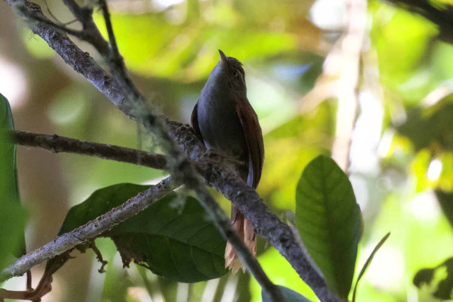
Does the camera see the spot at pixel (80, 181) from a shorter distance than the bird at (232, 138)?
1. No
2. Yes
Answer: 1
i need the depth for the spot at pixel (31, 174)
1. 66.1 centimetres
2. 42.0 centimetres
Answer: 2
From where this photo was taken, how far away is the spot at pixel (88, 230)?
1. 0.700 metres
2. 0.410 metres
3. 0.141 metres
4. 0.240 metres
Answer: 4
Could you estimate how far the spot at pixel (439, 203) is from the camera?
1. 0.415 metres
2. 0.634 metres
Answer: 1
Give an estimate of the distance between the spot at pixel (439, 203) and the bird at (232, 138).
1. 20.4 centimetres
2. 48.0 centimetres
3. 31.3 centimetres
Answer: 1
